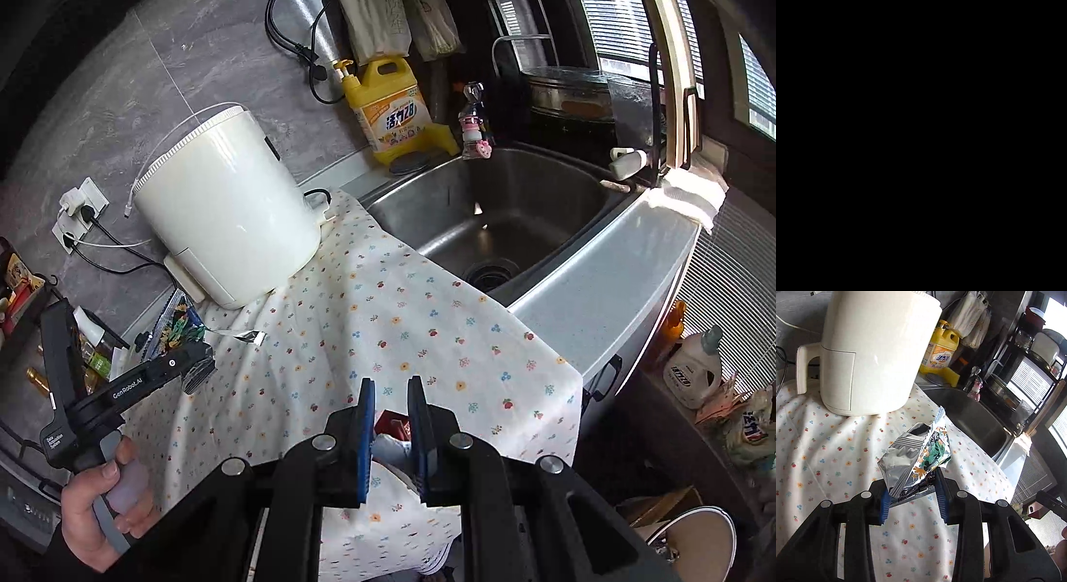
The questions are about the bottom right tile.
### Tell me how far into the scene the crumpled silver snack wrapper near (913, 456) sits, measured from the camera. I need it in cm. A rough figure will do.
~8 cm.

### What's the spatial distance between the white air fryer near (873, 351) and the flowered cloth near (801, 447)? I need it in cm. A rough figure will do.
~19 cm.

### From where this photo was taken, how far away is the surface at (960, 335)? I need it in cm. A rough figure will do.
~45 cm.

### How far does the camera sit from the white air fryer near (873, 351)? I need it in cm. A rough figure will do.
~17 cm.

